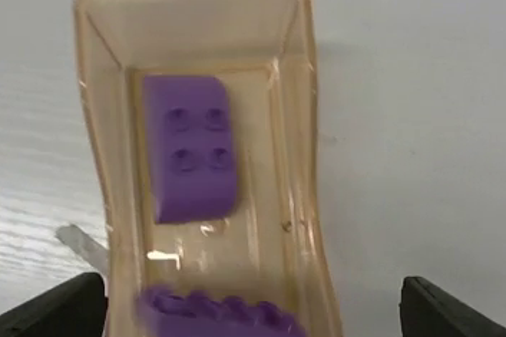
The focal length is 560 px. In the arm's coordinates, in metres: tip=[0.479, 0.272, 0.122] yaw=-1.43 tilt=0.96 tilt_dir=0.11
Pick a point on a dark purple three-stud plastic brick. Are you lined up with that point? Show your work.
Dark purple three-stud plastic brick: at (191, 142)
Where the gripper would land, going straight down: (248, 280)
Offset right in the picture ≈ -0.023 m
Offset up in the picture ≈ 0.054 m
Picture right, in the arm's axes = (cos(yaw), sin(yaw)) = (cos(-1.43), sin(-1.43)) = (0.140, -0.990)
Picture up, in the arm's axes = (-sin(yaw), cos(yaw)) = (0.990, 0.140)
Move = offset right × picture right + offset up × picture up = -0.023 × (0.140, -0.990) + 0.054 × (0.990, 0.140) = (0.050, 0.030) m
Target = tip + move = (0.479, 0.272) + (0.050, 0.030) = (0.529, 0.302) m
Length of the move = √(0.050² + 0.030²) = 0.058 m
Lined up (within 0.02 m)? 0.058 ≥ 0.02, so no
